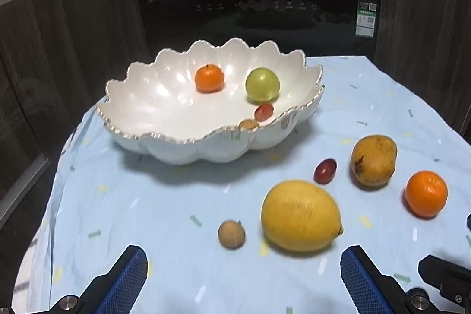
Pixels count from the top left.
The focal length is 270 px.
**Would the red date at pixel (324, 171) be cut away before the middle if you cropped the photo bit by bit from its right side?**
yes

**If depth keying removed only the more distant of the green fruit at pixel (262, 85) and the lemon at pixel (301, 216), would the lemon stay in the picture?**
yes

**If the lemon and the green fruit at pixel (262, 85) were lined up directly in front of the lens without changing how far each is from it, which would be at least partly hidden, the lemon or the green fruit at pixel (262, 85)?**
the green fruit

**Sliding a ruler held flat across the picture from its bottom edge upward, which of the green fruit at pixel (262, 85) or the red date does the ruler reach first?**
the red date

